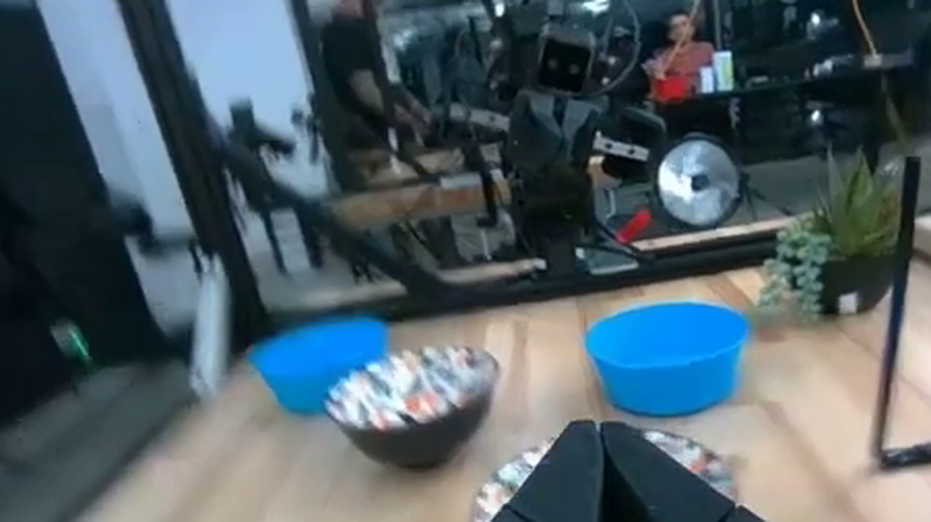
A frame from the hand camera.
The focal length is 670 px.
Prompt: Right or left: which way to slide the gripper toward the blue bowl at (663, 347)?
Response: Right

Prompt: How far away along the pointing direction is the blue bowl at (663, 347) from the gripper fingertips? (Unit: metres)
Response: 0.402 metres

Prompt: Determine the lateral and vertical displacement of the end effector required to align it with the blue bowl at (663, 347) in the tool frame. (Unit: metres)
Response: 0.078 metres right, 0.135 metres down

